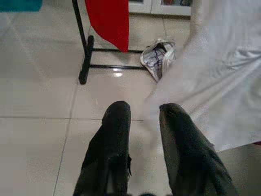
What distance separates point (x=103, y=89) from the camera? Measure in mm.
817mm
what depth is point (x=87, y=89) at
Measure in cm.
81.7cm
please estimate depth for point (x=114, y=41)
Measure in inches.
30.5in
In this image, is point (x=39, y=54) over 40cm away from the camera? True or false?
true
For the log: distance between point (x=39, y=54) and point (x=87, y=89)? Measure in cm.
37.1cm
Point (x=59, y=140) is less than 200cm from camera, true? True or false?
true
